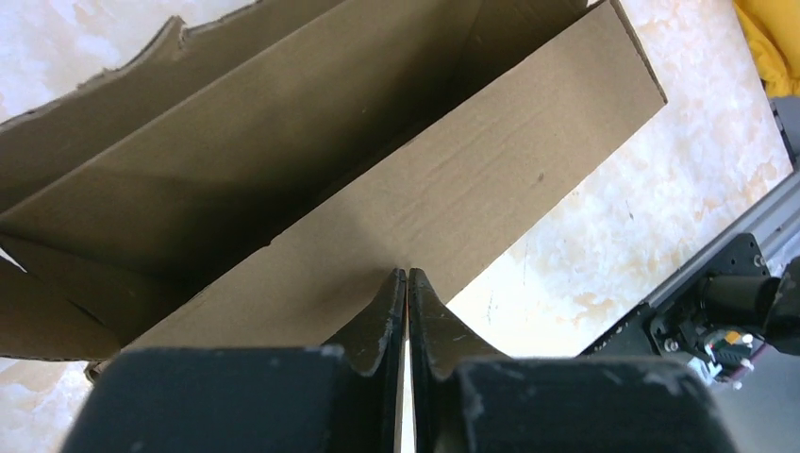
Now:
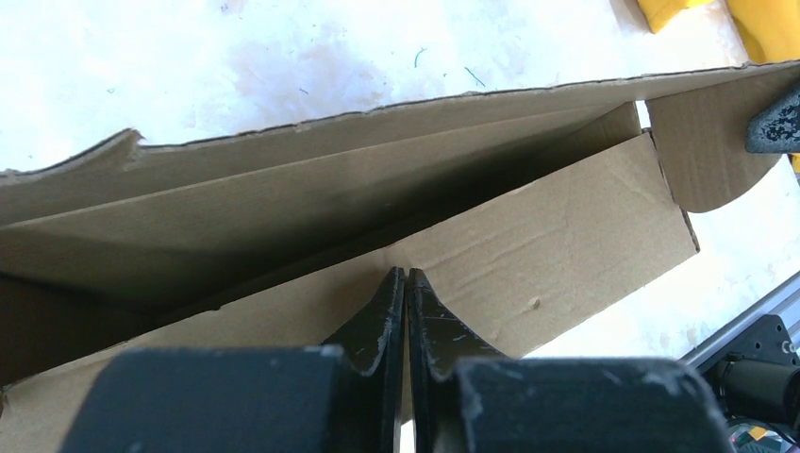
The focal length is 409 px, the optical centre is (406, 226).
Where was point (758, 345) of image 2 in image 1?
[733, 261]
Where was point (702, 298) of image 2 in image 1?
[684, 223]
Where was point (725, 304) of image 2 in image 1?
[704, 227]
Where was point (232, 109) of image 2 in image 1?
hidden
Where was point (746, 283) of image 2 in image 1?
[724, 206]
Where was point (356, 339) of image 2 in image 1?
on the gripper
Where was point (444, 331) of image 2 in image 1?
on the gripper
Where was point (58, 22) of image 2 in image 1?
[48, 0]
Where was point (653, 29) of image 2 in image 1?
out of view
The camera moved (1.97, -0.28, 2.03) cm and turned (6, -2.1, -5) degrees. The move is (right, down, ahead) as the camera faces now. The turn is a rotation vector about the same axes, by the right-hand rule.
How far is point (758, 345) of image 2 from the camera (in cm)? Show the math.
Match in image 1: (733, 261)
Lens distortion: small
With the camera's turn undone = (733, 261) rotated by (-6, 2.1, 5) degrees = (758, 337)
Disparity in y = 337 - 345 = -8 px, too small to triangulate
Depth: about 43.2 cm
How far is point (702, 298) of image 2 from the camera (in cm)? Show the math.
Match in image 1: (684, 223)
Lens distortion: small
With the camera's turn undone = (684, 223) rotated by (-6, 2.1, 5) degrees = (706, 292)
Disparity in y = 292 - 298 = -6 px, too small to triangulate
Depth: about 42.5 cm
